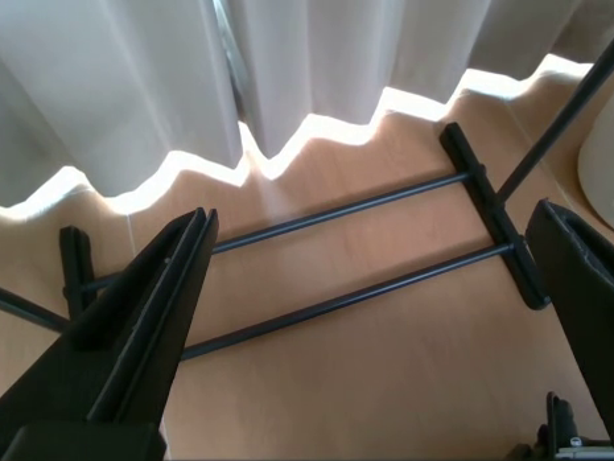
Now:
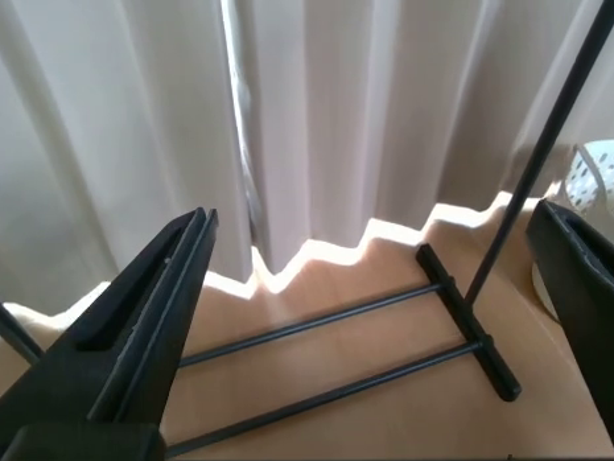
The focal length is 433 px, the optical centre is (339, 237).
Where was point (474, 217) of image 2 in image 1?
[512, 86]
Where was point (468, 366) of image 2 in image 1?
[493, 270]
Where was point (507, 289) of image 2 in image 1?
[546, 181]
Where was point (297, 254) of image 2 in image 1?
[296, 132]
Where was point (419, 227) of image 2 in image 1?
[444, 100]
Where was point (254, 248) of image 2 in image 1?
[242, 126]
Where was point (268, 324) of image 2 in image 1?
[264, 218]
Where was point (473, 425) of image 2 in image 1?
[495, 336]
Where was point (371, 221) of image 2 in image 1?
[386, 90]
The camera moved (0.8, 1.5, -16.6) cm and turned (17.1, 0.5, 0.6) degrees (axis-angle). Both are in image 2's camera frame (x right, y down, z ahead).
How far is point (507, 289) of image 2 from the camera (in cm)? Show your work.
In image 1: (546, 181)
Lens distortion: small
Without the rotation = (546, 181) rotated by (-17.1, -0.5, -0.6) degrees = (543, 309)
Parallax in x = 543 − 507 = 36 px
Pixels from centre = 543 − 339 = 204 px
Depth = (focal length × move right − pixels from centre × move ahead) / parallax = (433 × 0.8 − 204 × (-16.6)) / 36 = (346.4 − (-3386.4)) / 36 = 3732.8 / 36 = 103.7 cm
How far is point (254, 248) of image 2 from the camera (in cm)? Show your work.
In image 1: (242, 126)
Lens distortion: small
Without the rotation = (242, 126) rotated by (-17.1, -0.5, -0.6) degrees = (241, 259)
Parallax in x = 241 − 254 = -13 px
Pixels from centre = 241 − 339 = -98 px
Depth = (focal length × move right − pixels from centre × move ahead) / parallax = (433 × 0.8 − (-98) × (-16.6)) / (-13) = (346.4 − 1626.8) / (-13) = -1280.4 / (-13) = 98.5 cm
